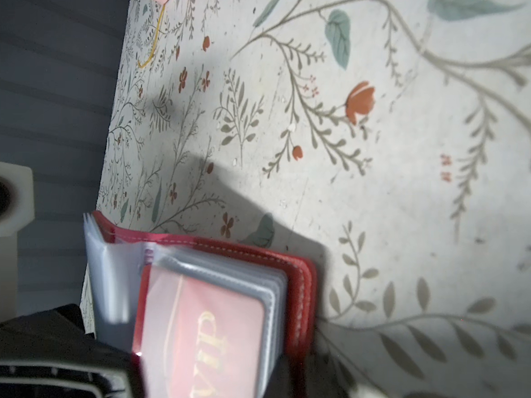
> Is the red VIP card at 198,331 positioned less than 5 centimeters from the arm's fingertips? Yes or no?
yes
